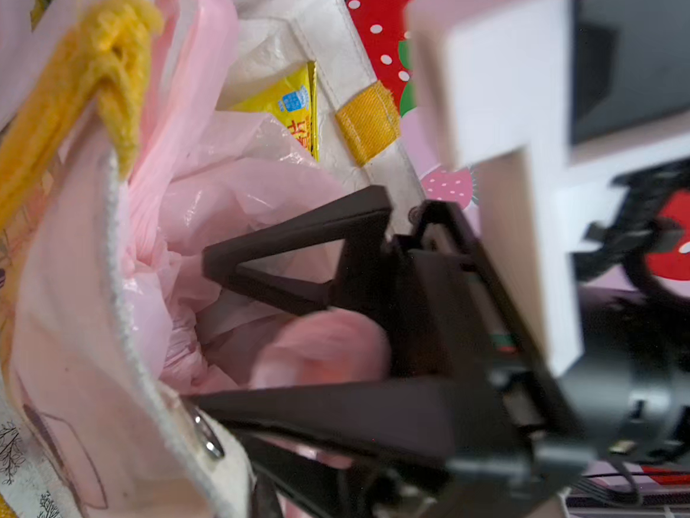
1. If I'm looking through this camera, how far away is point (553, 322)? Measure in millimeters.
118 mm
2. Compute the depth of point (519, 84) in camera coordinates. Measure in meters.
0.078 m
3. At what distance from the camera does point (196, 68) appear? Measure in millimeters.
111 mm
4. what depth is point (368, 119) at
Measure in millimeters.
262 mm
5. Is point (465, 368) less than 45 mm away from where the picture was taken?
no
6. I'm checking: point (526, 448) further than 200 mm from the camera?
no
